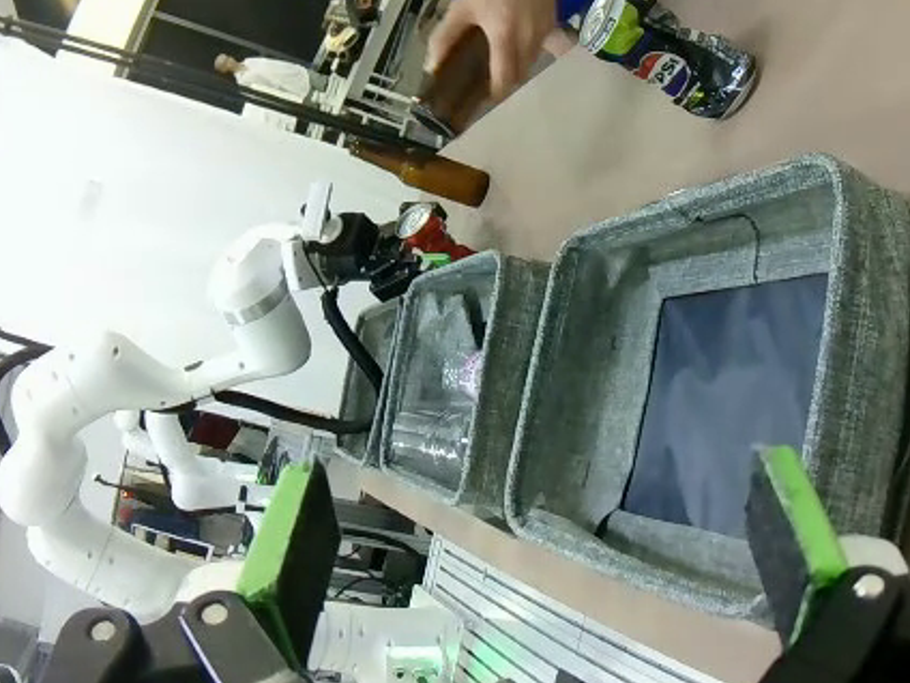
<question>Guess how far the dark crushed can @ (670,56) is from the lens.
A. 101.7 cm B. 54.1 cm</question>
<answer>B</answer>
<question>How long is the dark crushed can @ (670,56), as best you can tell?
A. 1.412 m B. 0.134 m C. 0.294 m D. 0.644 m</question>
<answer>B</answer>
